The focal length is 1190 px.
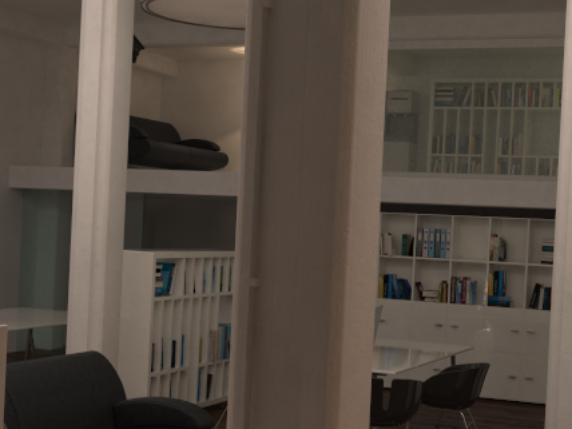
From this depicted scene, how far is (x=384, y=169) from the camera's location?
17.4 m

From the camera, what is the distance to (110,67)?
11667 mm

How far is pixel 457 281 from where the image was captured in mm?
16274

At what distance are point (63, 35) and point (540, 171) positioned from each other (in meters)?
8.02

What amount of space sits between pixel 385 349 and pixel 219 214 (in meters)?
10.0

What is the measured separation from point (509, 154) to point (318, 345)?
43.2 feet

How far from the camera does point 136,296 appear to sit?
12427mm

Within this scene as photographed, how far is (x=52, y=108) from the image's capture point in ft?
63.7

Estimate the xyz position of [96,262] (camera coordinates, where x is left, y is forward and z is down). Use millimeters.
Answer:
(1868, 11662, 476)

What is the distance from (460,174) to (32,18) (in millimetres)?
7083

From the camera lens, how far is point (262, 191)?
160 inches

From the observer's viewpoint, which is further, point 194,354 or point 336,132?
point 194,354

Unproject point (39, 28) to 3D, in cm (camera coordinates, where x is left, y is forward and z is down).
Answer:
(389, 1867, -292)

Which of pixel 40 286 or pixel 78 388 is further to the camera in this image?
pixel 40 286

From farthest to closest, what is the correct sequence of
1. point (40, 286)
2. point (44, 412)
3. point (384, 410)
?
point (40, 286) → point (384, 410) → point (44, 412)

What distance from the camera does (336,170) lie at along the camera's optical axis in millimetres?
3957

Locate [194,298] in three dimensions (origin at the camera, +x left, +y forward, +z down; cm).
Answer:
(104, 1347, 96)

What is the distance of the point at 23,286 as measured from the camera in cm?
1897

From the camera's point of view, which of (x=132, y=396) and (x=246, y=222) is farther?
(x=132, y=396)

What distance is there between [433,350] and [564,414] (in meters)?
3.32

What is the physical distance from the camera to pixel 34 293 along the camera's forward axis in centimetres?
1889

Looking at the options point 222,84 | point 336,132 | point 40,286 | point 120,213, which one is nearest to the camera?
point 336,132

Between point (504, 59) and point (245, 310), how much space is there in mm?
13338
